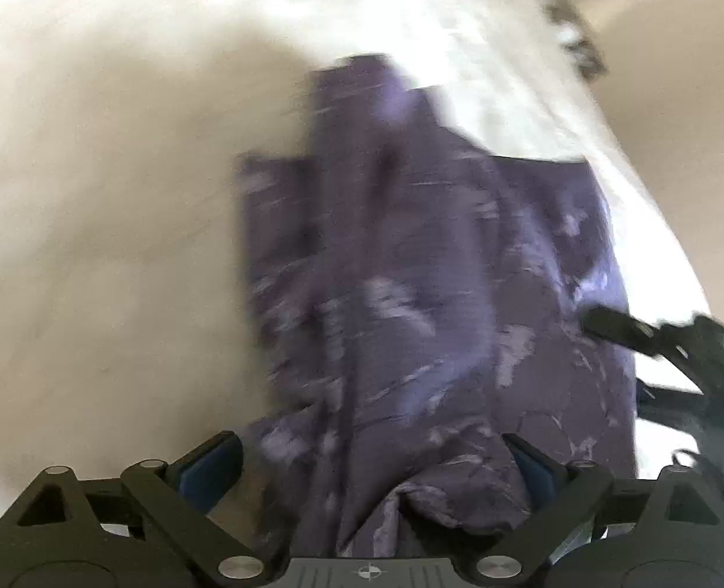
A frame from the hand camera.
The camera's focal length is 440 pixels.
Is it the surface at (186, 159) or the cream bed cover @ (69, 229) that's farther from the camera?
The surface at (186, 159)
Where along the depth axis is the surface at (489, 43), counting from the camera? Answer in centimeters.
45.9 cm
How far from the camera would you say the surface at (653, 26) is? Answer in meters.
1.278 m
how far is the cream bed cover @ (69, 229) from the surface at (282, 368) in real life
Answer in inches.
3.3 in
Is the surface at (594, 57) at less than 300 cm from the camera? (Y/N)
Y
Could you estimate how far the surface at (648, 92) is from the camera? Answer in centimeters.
137.1 cm
